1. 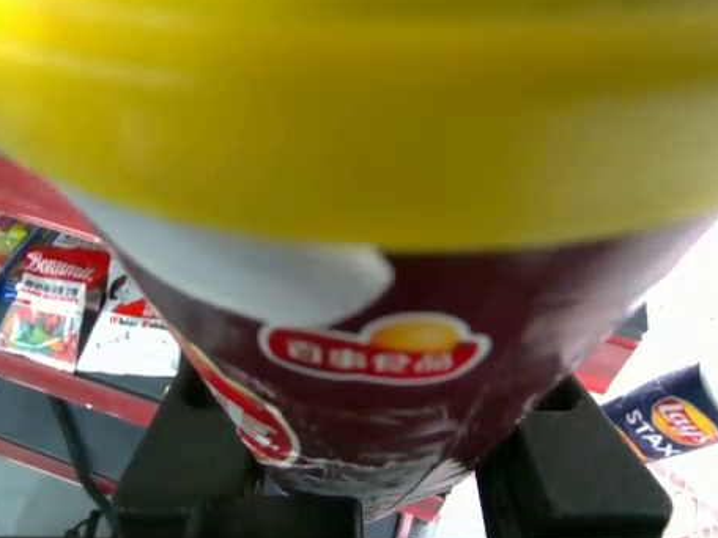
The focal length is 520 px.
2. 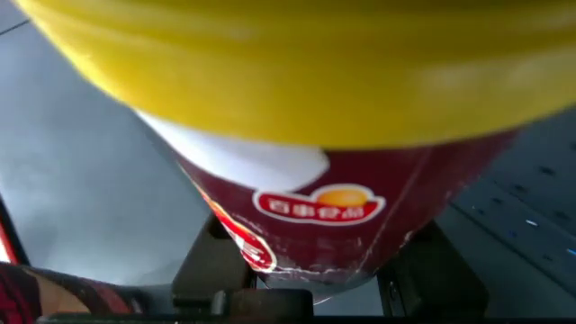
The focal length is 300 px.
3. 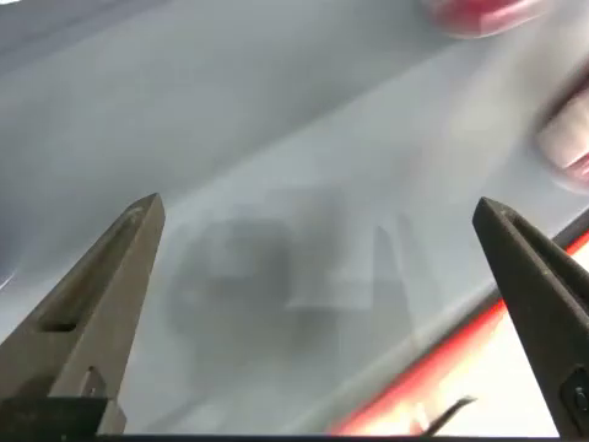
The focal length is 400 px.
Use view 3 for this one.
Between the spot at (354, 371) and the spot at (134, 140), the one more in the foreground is the spot at (354, 371).
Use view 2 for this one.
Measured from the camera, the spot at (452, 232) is 0.237 m away.
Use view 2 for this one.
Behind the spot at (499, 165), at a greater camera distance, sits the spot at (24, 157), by 0.107 m.
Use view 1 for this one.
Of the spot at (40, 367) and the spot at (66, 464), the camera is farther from the spot at (66, 464).
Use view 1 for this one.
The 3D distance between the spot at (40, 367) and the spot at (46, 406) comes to 0.433 m.
